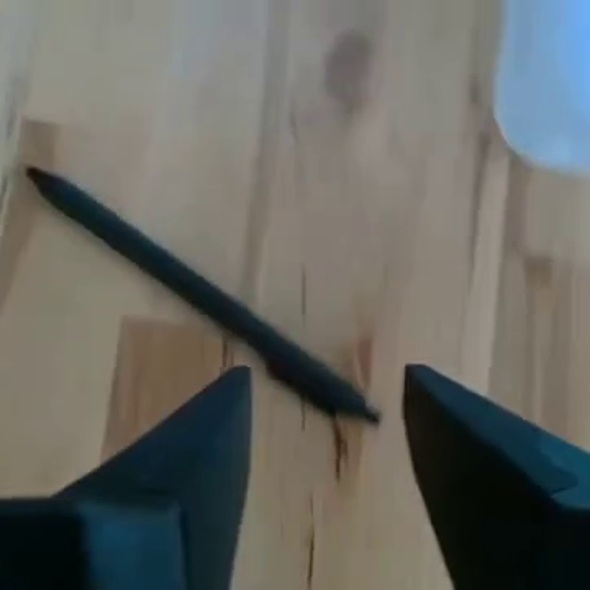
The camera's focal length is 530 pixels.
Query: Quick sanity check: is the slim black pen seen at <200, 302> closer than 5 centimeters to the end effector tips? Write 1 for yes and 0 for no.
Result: 0
